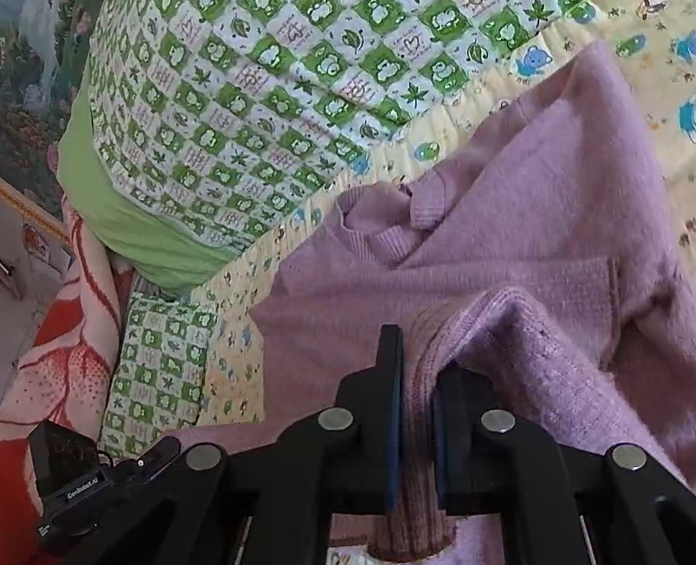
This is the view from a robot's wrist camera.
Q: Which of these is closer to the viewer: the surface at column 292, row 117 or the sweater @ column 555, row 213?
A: the sweater @ column 555, row 213
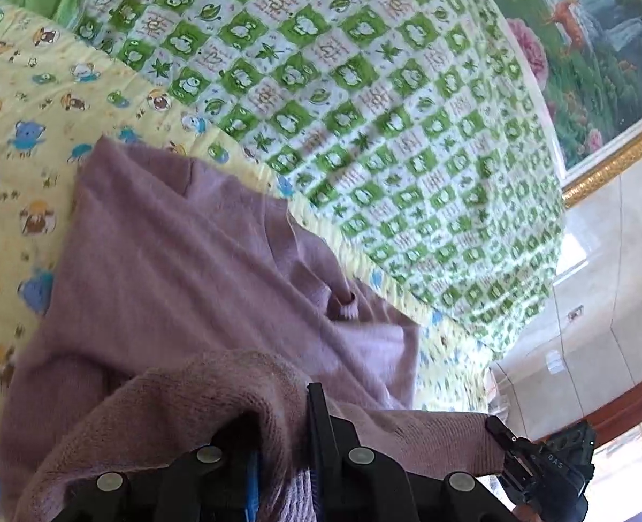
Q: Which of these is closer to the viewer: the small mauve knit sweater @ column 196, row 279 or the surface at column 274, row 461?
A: the surface at column 274, row 461
